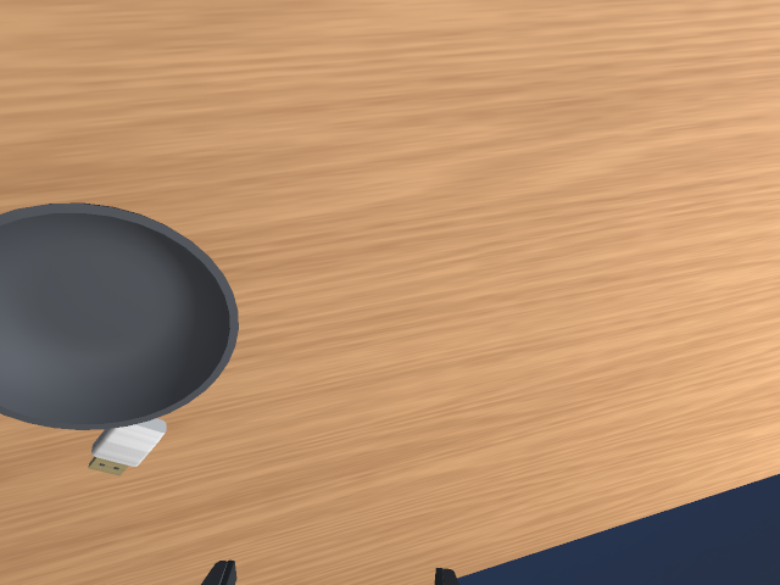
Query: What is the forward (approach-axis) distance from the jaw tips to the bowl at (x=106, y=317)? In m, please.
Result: I'd say 0.091 metres.
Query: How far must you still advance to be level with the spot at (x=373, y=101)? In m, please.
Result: Approximately 0.111 metres.
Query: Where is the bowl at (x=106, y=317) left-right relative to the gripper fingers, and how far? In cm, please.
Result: Maybe 9.2 centimetres to the left.
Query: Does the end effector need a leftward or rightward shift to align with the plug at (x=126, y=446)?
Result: Should be left.
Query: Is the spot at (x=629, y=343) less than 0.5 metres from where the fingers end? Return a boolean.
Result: True
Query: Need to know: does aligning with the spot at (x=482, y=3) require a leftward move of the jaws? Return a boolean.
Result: False
